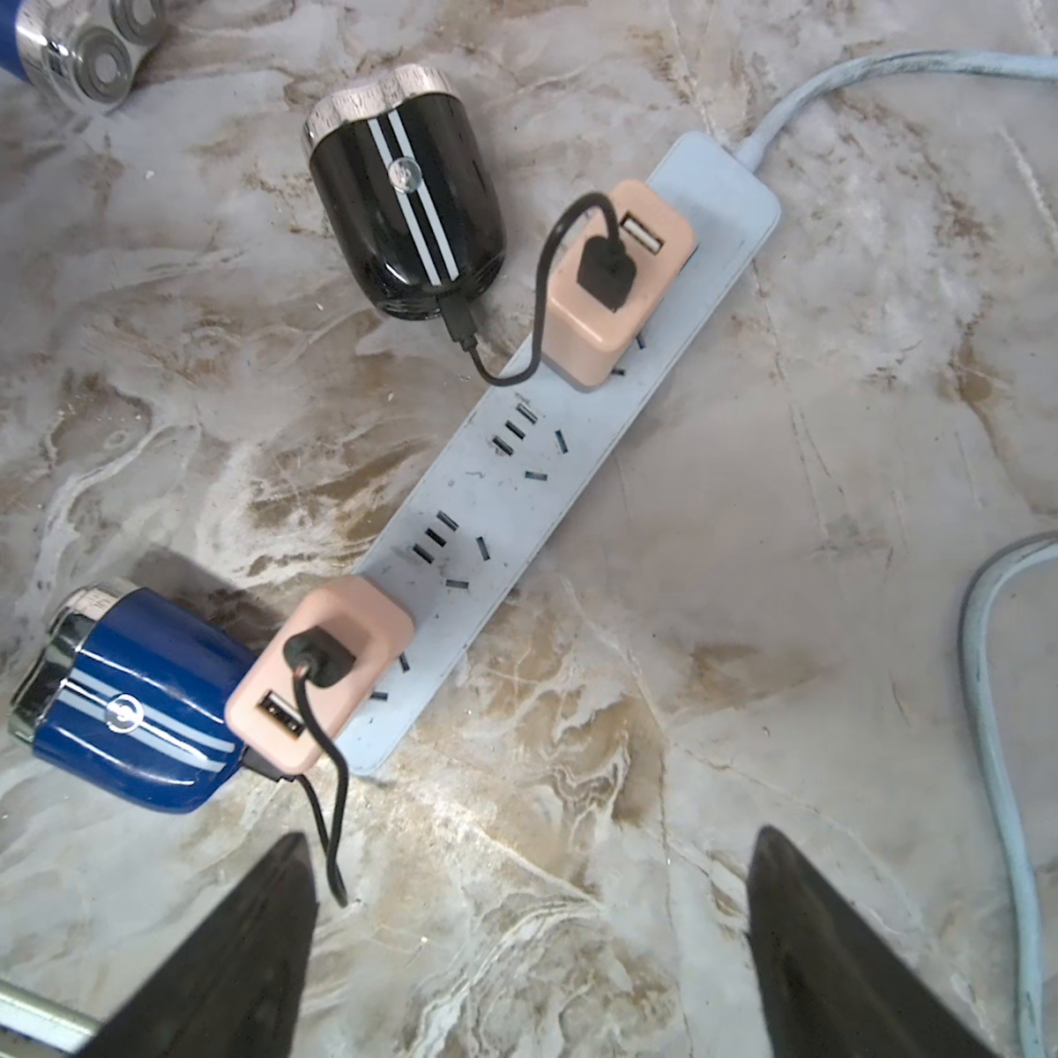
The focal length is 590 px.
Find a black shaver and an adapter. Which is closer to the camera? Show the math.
Black shaver: pixel (401, 178), depth ≈ 18.9 cm
Adapter: pixel (595, 314), depth ≈ 15.2 cm
Depths: 15.2 < 18.9
Closer: adapter
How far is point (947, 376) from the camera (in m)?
0.233
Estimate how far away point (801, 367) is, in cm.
22.9
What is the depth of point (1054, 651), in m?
0.231
